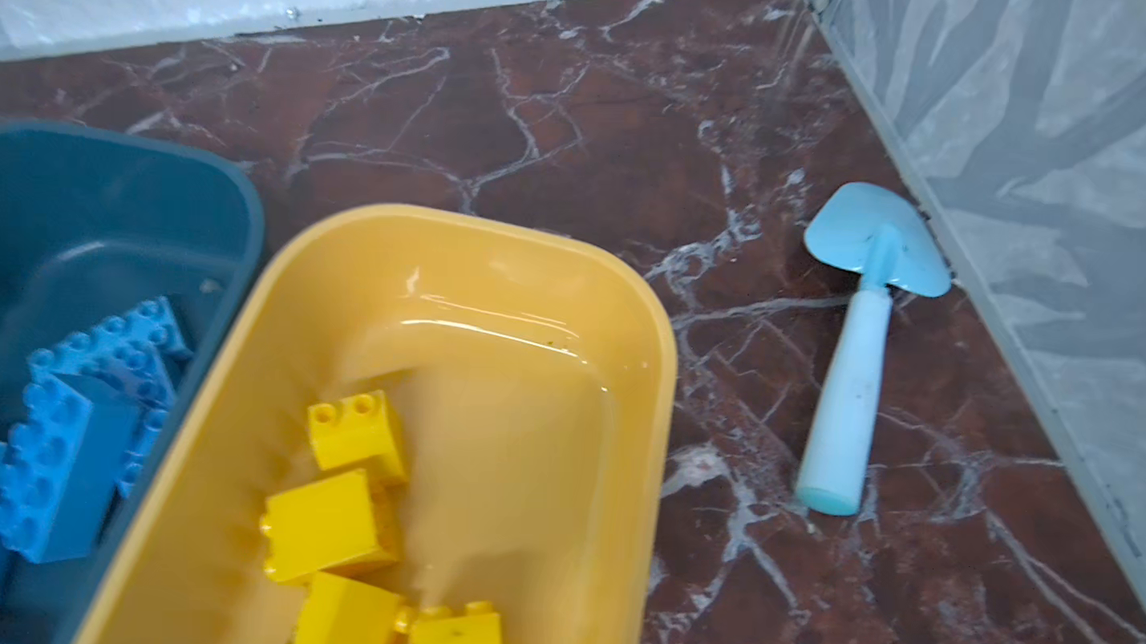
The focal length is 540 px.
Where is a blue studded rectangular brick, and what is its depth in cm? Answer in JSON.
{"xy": [56, 477], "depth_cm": 20.7}
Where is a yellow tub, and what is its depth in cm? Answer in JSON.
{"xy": [511, 337], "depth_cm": 27.3}
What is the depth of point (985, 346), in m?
0.285
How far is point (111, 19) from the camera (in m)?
0.377
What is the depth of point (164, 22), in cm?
38.4
